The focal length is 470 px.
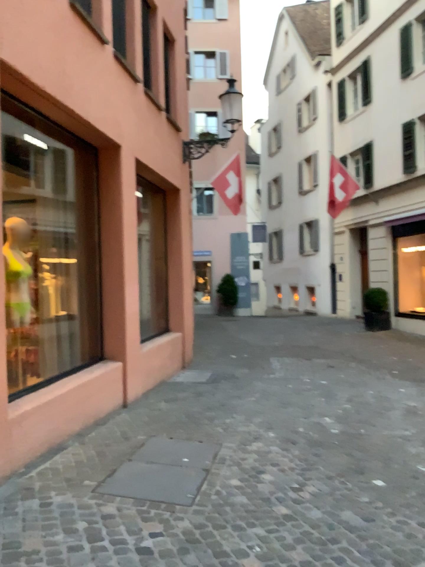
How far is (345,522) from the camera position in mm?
3012

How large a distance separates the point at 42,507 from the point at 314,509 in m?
1.76

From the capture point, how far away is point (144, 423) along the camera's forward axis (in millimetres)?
4672

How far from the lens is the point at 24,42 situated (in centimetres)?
371

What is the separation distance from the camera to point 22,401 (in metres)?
3.51

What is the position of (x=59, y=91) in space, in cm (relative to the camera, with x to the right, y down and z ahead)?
(-137, -168, 428)

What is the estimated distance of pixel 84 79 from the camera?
4859mm

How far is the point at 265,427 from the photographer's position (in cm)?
475

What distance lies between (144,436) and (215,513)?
4.89ft

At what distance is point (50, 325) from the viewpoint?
479 cm

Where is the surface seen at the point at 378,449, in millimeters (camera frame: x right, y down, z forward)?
(1531, 1579, 4355)

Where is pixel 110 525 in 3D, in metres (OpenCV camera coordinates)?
(-0.59, 1.45, 2.78)

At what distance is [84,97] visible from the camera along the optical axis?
480 centimetres

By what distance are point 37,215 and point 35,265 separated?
50 centimetres

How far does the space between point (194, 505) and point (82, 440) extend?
57.5 inches

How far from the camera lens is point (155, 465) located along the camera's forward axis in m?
3.75
